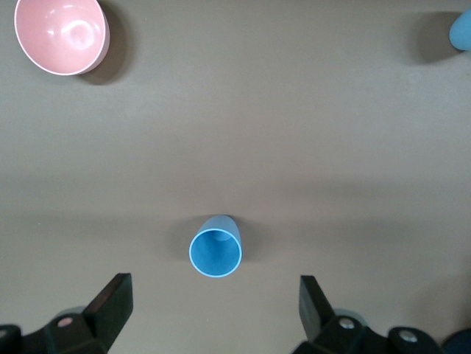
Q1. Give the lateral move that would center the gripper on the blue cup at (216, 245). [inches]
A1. left 1 inch

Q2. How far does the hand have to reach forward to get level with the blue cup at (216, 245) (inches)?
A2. 13 inches

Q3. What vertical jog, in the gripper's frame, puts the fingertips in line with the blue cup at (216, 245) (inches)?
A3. down 4 inches

